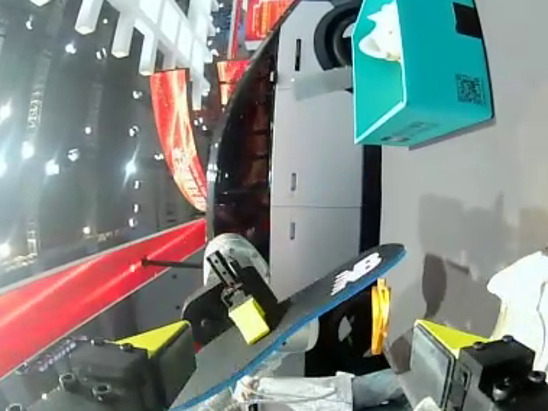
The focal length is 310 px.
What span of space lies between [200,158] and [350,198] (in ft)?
14.57

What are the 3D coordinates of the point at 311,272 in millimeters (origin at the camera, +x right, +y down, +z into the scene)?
(338, 613, 2738)

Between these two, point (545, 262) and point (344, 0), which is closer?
point (545, 262)

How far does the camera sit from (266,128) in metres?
2.70

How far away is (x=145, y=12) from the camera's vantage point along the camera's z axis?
18.562 feet

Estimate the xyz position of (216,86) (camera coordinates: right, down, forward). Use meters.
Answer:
(-1.326, -2.658, 6.418)

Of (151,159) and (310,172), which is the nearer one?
(310,172)

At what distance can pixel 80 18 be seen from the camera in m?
4.35

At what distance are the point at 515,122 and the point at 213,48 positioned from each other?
7.36m

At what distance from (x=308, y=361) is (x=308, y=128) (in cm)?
219.2

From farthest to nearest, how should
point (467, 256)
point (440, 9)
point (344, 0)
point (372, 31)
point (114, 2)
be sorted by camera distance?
point (114, 2)
point (344, 0)
point (372, 31)
point (467, 256)
point (440, 9)

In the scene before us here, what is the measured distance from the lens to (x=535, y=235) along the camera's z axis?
0.25 meters

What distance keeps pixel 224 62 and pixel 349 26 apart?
443.1 centimetres

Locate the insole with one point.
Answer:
(300, 303)

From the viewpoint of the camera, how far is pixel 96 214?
5406mm

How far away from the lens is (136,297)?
6355 millimetres

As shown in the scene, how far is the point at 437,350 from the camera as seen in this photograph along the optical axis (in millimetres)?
83

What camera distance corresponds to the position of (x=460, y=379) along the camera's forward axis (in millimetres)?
67
